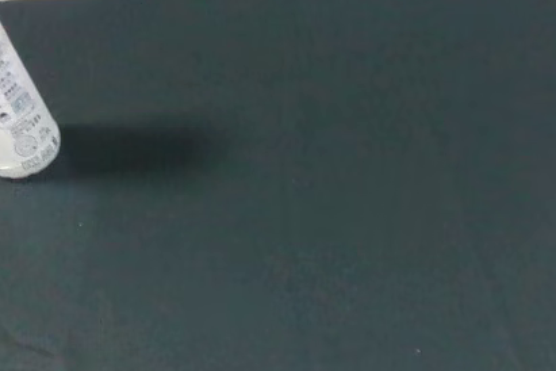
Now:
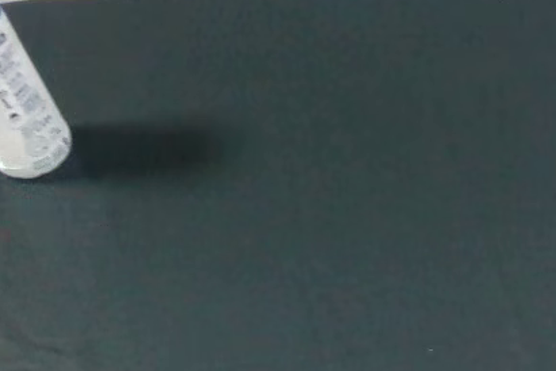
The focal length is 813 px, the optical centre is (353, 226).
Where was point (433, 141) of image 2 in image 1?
[423, 142]
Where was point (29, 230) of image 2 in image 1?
[17, 230]
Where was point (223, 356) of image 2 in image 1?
[211, 357]
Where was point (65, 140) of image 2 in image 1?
[54, 139]
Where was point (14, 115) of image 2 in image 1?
[3, 115]
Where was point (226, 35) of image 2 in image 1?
[217, 36]
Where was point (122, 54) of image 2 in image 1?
[112, 54]
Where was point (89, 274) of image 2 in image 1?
[77, 274]
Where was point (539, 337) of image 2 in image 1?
[526, 338]
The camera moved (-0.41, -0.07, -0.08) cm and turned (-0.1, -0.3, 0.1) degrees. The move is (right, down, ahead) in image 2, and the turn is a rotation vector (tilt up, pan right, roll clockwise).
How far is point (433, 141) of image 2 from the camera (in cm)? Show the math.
Match in image 1: (423, 142)
Lens distortion: small
With the camera's turn undone = (423, 142) rotated by (0.1, 0.3, -0.1) degrees = (427, 140)
Disparity in x = 427 - 433 = -6 px, too small to triangulate
Depth by eye: about 50.0 cm
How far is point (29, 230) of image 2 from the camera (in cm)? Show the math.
Match in image 1: (17, 230)
Lens distortion: small
With the camera's turn undone = (17, 230) rotated by (0.1, 0.3, -0.1) degrees = (22, 229)
Disparity in x = 22 - 29 = -7 px, too small to triangulate
Depth by eye: about 48.1 cm
